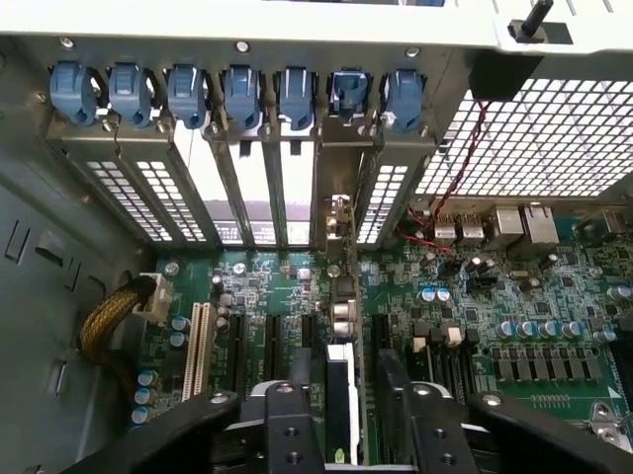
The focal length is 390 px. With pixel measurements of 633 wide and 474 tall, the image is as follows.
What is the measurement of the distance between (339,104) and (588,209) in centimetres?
18.9

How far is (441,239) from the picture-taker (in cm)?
24.1

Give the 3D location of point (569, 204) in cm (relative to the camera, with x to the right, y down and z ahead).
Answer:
(15.4, -2.2, 23.5)

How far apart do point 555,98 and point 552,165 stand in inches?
2.14

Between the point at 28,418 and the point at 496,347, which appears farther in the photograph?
the point at 496,347

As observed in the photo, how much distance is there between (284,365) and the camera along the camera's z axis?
219mm

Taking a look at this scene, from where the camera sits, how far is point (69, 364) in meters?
0.167

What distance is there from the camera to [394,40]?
0.377 ft

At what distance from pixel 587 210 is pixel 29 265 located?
0.967ft

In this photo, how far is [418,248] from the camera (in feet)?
0.826

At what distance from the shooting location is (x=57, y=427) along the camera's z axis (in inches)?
6.26

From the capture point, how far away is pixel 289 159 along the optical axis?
0.541 ft

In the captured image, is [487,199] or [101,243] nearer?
[101,243]

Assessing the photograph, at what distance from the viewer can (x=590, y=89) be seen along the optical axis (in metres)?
0.150

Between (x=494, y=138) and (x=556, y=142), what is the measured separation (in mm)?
31

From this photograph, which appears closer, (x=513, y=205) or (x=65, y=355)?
(x=65, y=355)

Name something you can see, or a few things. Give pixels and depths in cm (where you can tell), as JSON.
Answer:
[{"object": "gpu", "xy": [341, 379]}, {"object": "blue latches", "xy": [348, 91], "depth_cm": 14.4}, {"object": "green motherboard", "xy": [495, 297], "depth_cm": 24.1}]

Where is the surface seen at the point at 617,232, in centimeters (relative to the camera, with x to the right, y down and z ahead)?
(18.6, -0.5, 23.7)
